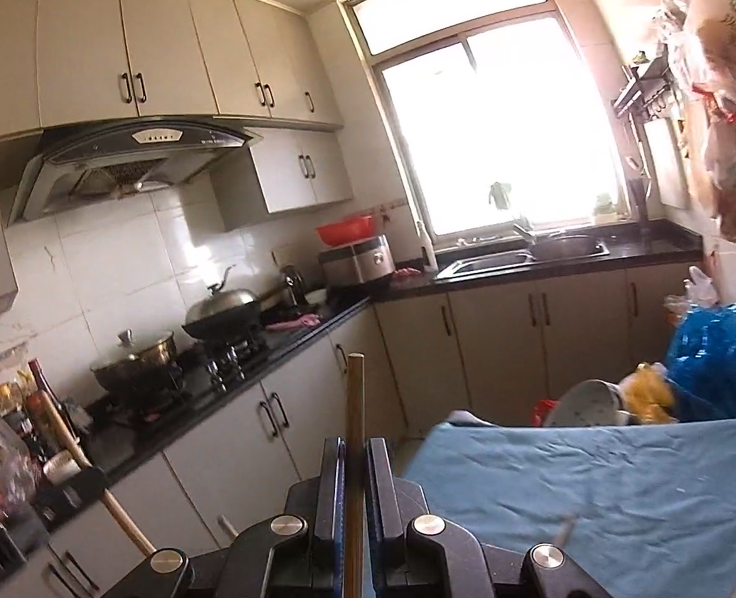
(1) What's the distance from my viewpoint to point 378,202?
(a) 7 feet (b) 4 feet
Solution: (a) 7 feet
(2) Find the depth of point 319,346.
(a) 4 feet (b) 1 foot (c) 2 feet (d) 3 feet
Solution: (a) 4 feet
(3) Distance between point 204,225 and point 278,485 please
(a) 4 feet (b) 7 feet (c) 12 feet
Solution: (a) 4 feet
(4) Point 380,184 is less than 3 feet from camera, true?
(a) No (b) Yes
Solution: (a) No
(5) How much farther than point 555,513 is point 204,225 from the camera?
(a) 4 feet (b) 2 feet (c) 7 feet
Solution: (a) 4 feet
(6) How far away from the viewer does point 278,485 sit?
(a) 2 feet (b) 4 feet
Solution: (b) 4 feet
